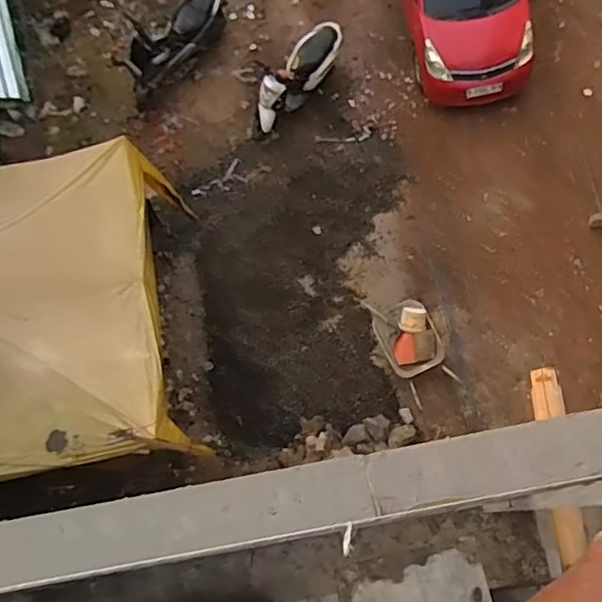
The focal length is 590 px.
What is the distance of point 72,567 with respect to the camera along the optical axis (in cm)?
64.0

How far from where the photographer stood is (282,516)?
24.72 inches

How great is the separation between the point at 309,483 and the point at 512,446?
0.23 metres

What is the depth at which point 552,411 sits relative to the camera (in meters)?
1.30

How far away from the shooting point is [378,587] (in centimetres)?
115.3

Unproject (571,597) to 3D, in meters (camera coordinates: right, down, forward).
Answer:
(0.159, 0.176, 0.305)

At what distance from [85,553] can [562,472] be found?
0.52 metres

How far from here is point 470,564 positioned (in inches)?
44.10

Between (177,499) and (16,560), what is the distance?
17.1 cm

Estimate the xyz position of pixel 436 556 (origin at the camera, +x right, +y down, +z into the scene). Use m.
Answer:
(0.284, 0.544, 1.147)

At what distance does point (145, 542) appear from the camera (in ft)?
2.13

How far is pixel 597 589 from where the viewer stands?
302 millimetres

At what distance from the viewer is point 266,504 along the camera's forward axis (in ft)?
2.09

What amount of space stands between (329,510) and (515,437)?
223 mm

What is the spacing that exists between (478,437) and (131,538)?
0.40 metres

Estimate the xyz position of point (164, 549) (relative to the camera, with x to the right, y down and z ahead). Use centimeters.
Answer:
(-14.4, 27.4, 64.2)

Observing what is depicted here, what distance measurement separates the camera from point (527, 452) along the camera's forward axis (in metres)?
0.60
